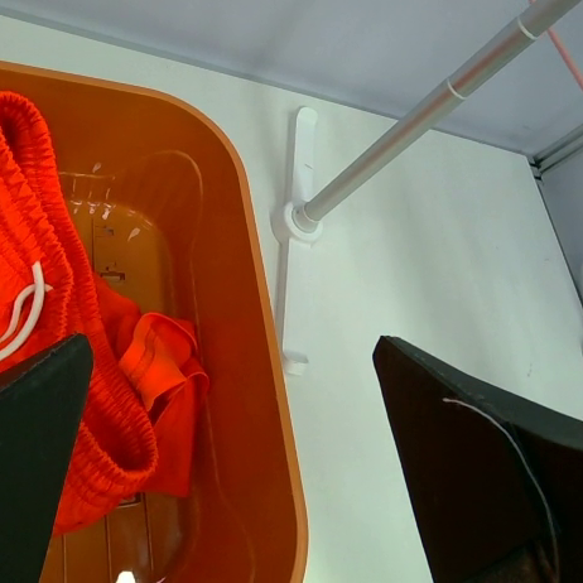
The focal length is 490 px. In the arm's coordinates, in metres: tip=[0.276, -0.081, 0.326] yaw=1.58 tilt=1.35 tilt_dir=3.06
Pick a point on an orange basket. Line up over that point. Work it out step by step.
Orange basket: pixel (154, 182)
Going straight down, the gripper lands at: (104, 450)
Error right in the picture: about 0.013 m
Error up in the picture: about 0.236 m
Picture right, in the arm's axes = (cos(yaw), sin(yaw)) = (cos(1.58), sin(1.58)) = (-0.009, 1.000)
Picture up, in the arm's axes = (-sin(yaw), cos(yaw)) = (-1.000, -0.009)
Move = error right * picture right + error up * picture up = 0.013 * (-0.009, 1.000) + 0.236 * (-1.000, -0.009) = (-0.236, 0.011) m
Target = tip + move = (0.276, -0.081) + (-0.236, 0.011) = (0.040, -0.070) m
Length of the move = sqrt((-0.236)^2 + 0.011^2) = 0.236 m
Already lined up (within 0.02 m)? 0.236 >= 0.02, so no
